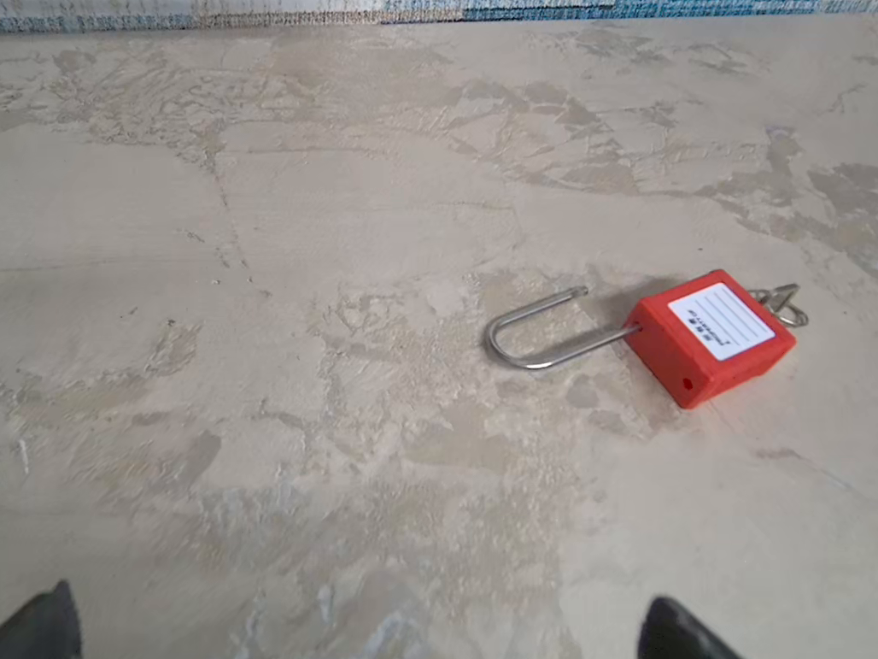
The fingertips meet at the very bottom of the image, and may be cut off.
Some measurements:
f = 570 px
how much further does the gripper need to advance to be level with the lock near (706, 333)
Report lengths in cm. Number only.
12.3
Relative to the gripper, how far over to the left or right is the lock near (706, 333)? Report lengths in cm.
right: 13.2
